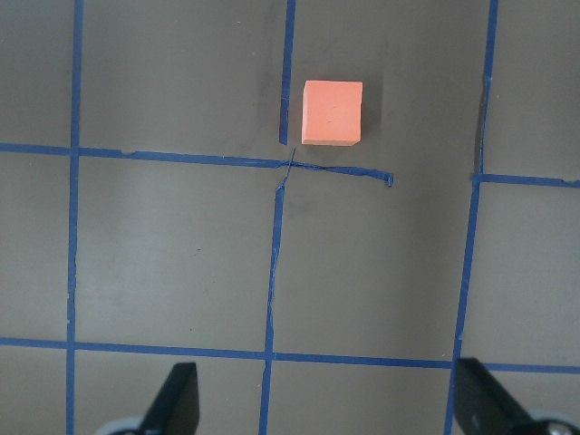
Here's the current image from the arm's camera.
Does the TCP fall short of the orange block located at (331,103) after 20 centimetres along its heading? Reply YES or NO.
YES

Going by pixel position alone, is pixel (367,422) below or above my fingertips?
Below

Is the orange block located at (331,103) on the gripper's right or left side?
Right

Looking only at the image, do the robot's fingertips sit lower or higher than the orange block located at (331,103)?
Lower

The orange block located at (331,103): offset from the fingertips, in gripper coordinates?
Right 2.6 centimetres, then up 14.8 centimetres, then forward 29.3 centimetres

